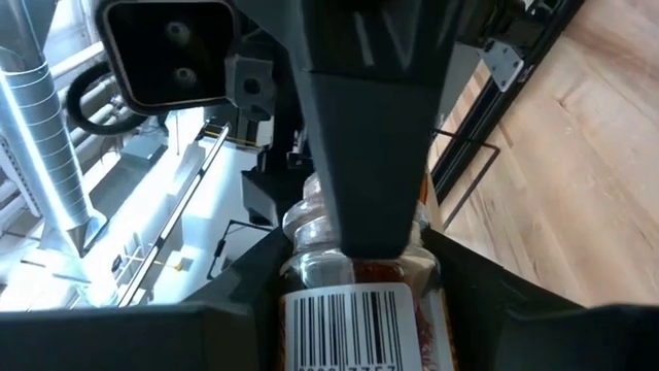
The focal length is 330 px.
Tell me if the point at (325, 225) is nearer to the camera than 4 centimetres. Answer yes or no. No
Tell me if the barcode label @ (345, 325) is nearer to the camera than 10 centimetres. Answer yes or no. Yes
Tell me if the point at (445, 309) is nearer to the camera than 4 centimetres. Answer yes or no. No
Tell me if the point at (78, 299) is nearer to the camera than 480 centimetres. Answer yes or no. Yes
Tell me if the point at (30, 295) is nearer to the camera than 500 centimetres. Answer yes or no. Yes
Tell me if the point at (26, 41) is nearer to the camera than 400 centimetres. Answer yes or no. Yes
